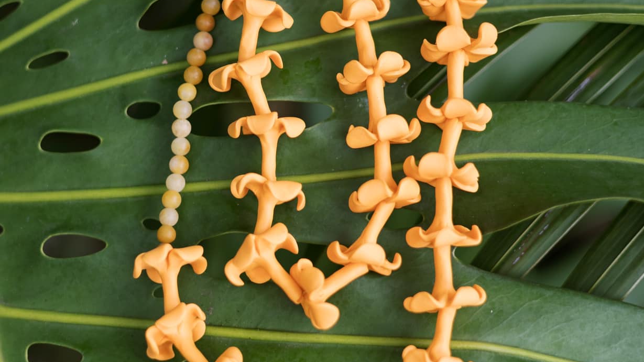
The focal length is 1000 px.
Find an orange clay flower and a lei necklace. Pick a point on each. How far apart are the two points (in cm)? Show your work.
Orange clay flower: pixel (461, 44), depth ≈ 42.7 cm
Lei necklace: pixel (381, 132), depth ≈ 42.0 cm
Gap across the image ≈ 5.1 cm
Depth gap = 42.7 - 42.0 = 0.7 cm
Straight-line distance = sqrt(gap across the image^2 + depth gap^2) = sqrt(5.1^2 + 0.7^2) = 5.1 cm
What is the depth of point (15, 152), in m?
0.464
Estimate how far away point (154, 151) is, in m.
0.458
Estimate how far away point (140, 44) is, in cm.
46.6
